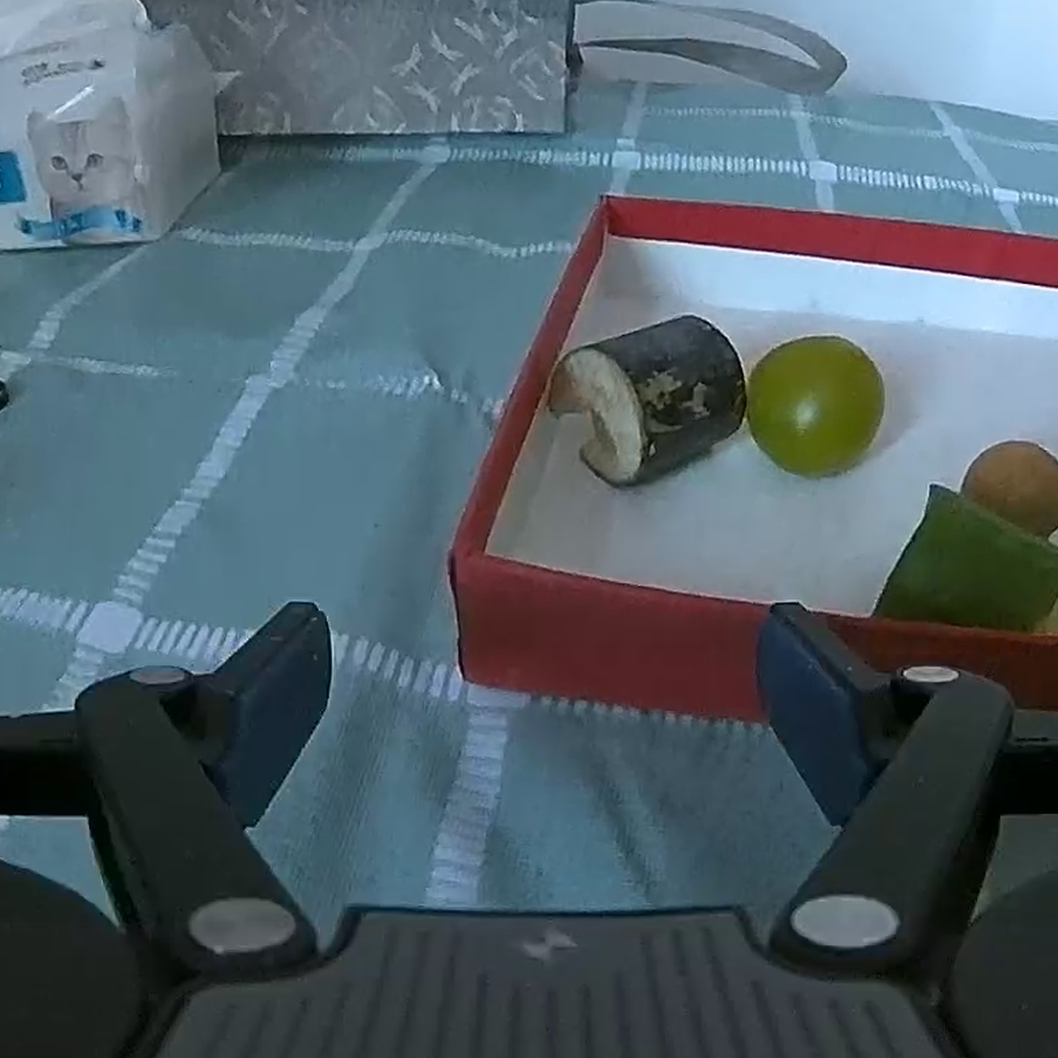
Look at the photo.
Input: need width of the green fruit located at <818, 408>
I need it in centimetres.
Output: I'd estimate 3.5 centimetres.
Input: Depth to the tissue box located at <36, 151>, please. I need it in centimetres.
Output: That's 36.1 centimetres.
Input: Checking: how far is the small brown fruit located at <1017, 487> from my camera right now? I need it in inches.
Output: About 8.6 inches from the camera.
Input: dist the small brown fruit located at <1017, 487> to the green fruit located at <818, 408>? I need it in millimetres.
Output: Roughly 51 millimetres in a straight line.
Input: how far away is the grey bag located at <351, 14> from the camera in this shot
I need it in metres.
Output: The camera is 0.471 metres from the grey bag located at <351, 14>.
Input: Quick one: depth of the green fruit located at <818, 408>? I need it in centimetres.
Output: About 23.9 centimetres.
